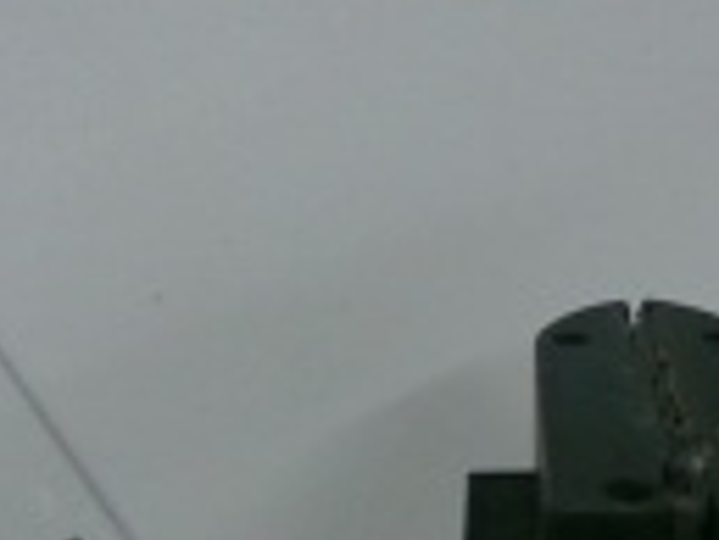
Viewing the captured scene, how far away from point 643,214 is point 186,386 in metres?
0.06

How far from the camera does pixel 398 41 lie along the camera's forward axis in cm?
16.1

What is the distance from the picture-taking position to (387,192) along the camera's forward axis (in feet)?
0.46

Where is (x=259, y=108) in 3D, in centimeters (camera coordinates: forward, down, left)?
(15.1, -1.9, 1.1)

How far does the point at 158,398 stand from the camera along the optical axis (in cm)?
11.6

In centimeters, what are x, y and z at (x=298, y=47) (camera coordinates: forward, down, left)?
(16.0, -2.9, 0.7)

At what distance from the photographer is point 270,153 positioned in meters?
0.14

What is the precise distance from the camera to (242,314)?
125 mm

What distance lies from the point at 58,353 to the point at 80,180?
0.088 feet

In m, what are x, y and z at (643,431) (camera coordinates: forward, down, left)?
(0.081, 0.011, -0.020)

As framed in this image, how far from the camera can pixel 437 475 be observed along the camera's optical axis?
0.359 feet

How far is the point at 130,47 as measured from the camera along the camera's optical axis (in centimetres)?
16.0

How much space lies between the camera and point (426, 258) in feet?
0.43

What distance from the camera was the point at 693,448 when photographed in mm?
78
